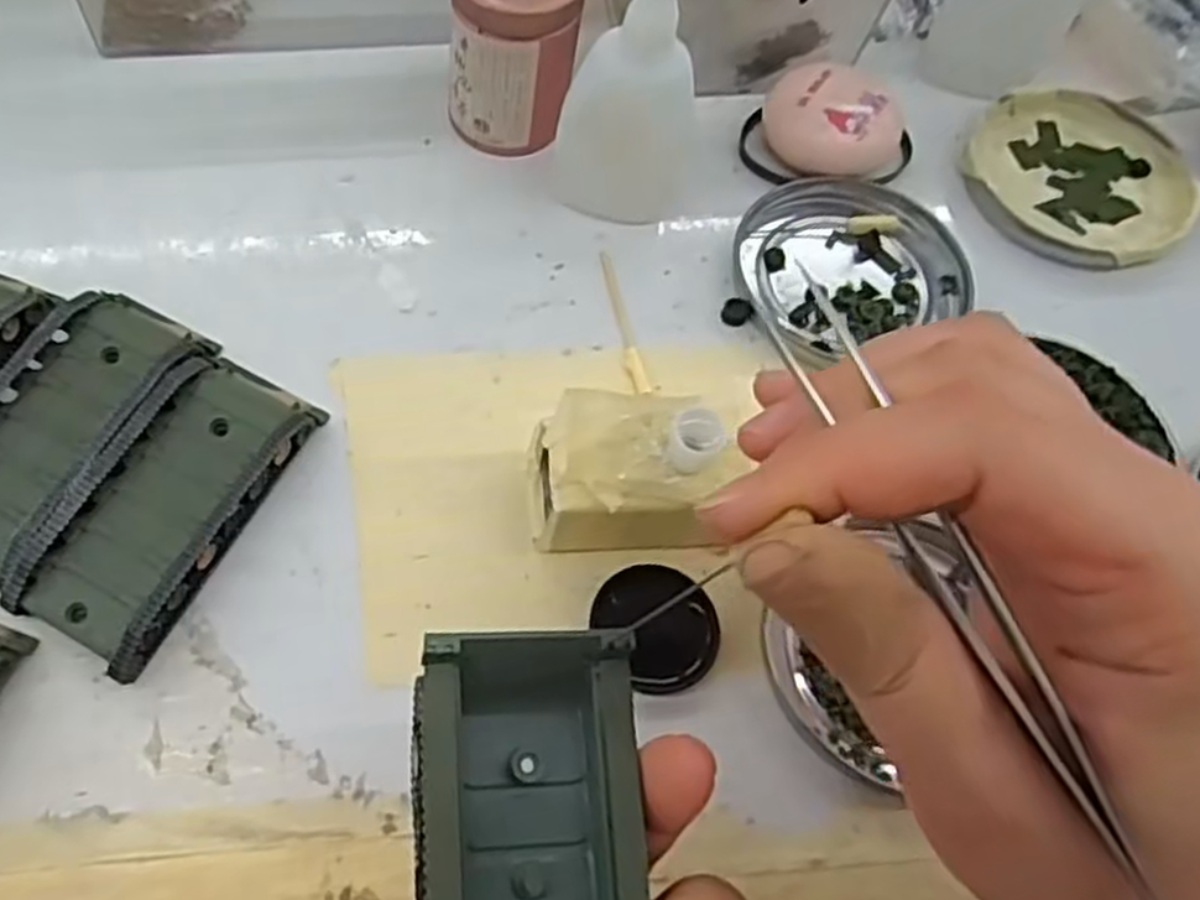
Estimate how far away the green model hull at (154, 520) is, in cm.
27.8
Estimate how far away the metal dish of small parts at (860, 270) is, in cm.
33.1
